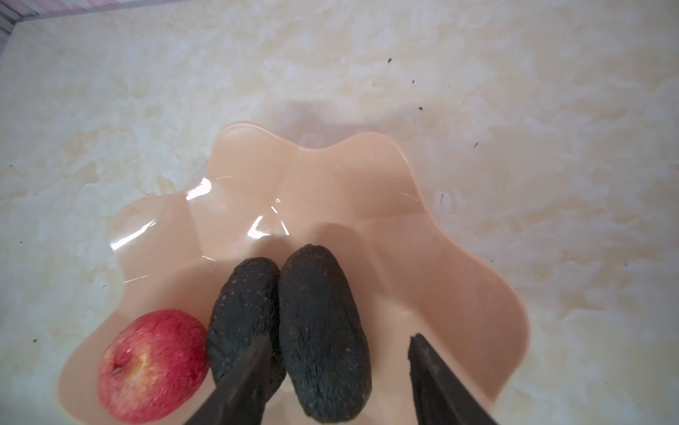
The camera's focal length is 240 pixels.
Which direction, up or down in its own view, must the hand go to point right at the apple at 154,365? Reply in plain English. The gripper should go down.
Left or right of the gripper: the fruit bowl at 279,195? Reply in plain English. Should be left.
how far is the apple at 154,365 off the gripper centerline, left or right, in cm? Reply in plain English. Around 9.9 centimetres left.
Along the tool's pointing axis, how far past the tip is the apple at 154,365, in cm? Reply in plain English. It's 2.1 centimetres.
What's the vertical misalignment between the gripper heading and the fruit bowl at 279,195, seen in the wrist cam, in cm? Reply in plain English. Jog 1.8 centimetres up.
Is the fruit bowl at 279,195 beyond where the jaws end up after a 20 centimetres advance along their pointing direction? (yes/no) no
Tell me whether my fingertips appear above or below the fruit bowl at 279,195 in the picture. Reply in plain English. The fingertips appear below the fruit bowl at 279,195 in the picture.
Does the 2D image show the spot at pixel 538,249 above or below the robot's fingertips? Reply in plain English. In the 2D image, the spot at pixel 538,249 is above the robot's fingertips.
